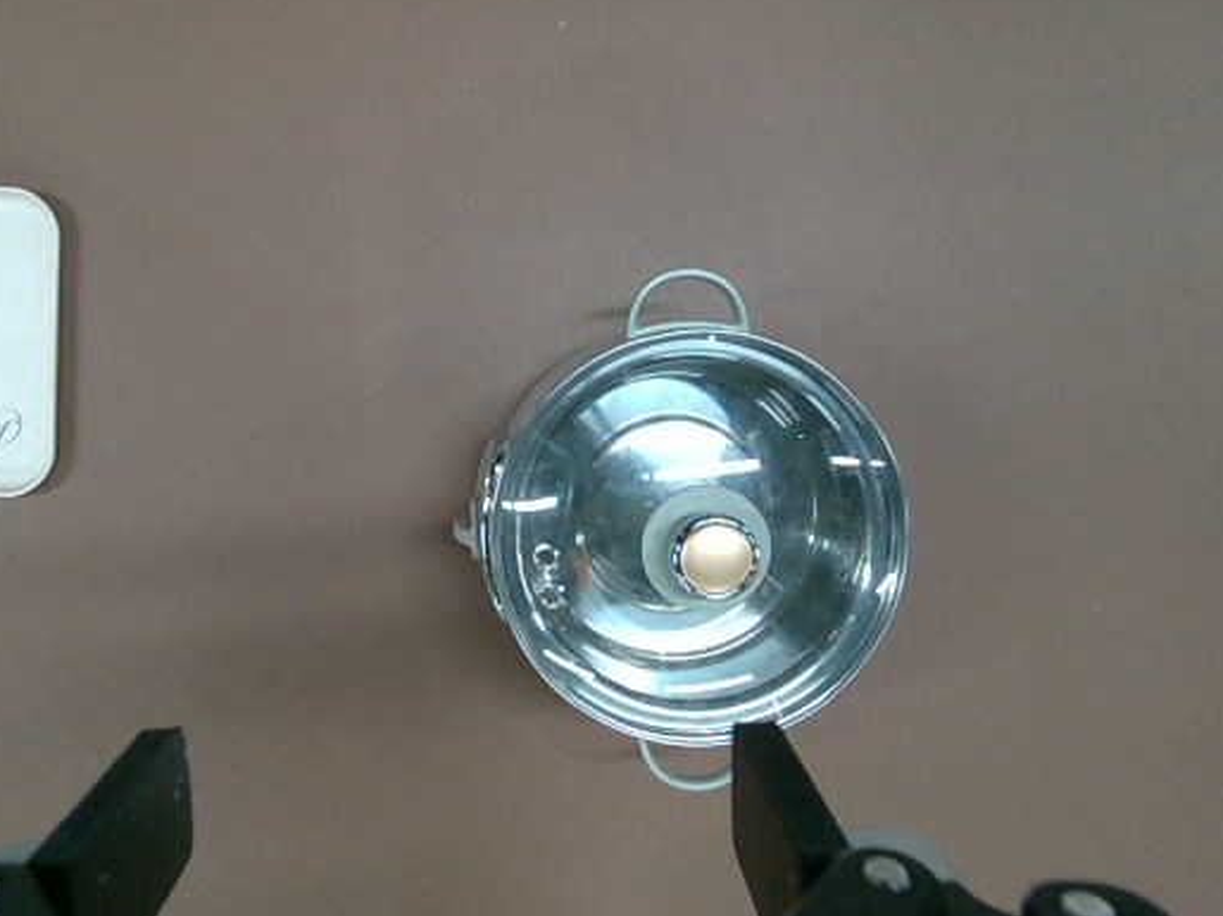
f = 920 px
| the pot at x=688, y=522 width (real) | 25.2 cm |
